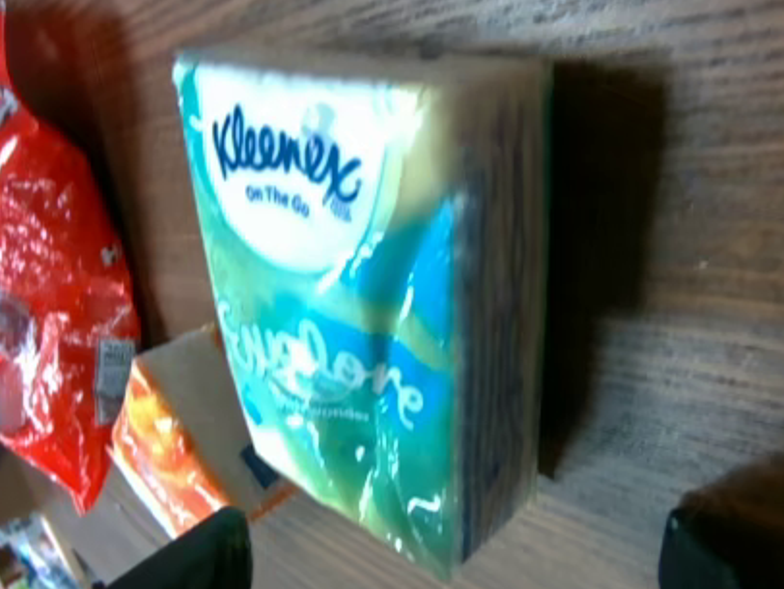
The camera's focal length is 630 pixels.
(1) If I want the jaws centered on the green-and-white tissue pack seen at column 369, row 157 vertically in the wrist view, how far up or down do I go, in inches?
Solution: Up 2.3 inches
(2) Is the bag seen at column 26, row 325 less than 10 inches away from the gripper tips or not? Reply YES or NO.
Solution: YES
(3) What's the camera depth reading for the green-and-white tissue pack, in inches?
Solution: About 2.8 inches
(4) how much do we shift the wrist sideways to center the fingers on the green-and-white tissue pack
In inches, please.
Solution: Left 0.4 inches
